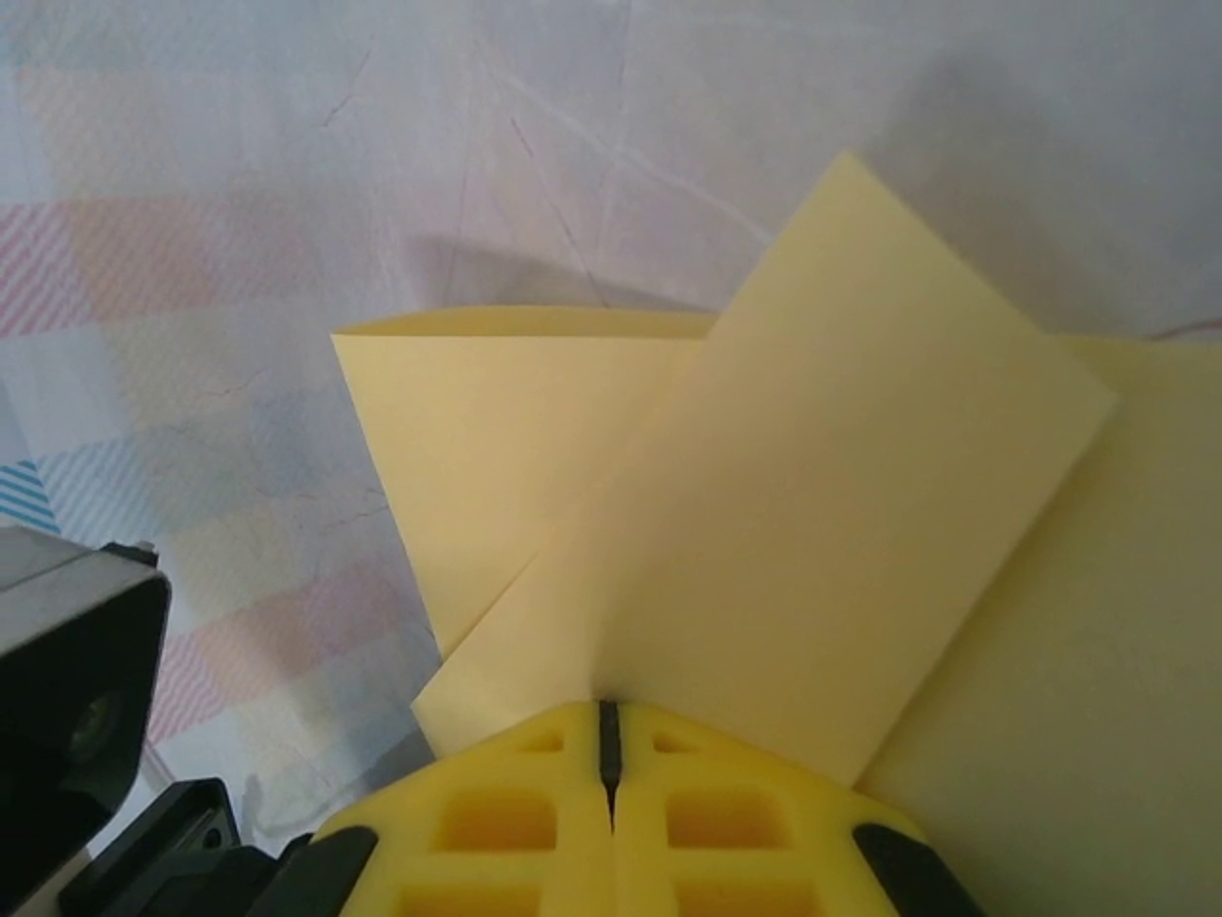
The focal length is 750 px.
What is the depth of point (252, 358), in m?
0.147
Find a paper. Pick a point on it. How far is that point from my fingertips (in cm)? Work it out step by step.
Where the fingertips would meet: at (614, 744), depth ≈ 9.3 cm
Paper: at (799, 530), depth ≈ 6.4 cm
Forward = object depth - fingertip depth = 6.4 - 9.3 = -2.9 cm
Right of the fingertips ≈ 1.5 cm
Down from the fingertips ≈ -2.9 cm
Total distance = √(forward² + right² + down²) = √((-2.9)² + 1.5² + (-2.9)²) = 4.4 cm
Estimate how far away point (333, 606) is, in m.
0.157
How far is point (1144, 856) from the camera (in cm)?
5.3
